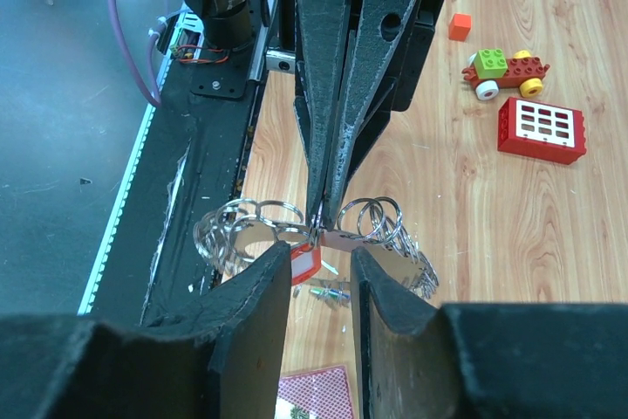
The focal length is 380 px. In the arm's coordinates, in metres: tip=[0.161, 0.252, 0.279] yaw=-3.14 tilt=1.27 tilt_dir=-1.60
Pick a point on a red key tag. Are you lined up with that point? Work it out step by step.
Red key tag: at (306, 257)
Where the gripper would land if lowered vertically: (317, 263)
Error right in the picture ≈ -0.005 m
Error up in the picture ≈ 0.002 m
Picture right, in the arm's axes = (cos(yaw), sin(yaw)) = (cos(-3.14), sin(-3.14)) = (-1.000, -0.002)
Picture up, in the arm's axes = (-sin(yaw), cos(yaw)) = (0.002, -1.000)
Move = error right · picture right + error up · picture up = -0.005 · (-1.000, -0.002) + 0.002 · (0.002, -1.000) = (0.005, -0.002) m
Target = tip + move = (0.161, 0.252) + (0.005, -0.002) = (0.166, 0.250) m
Length of the move = √(0.005² + (-0.002)²) = 0.005 m
Lined up (within 0.02 m)? 0.005 < 0.02, so yes
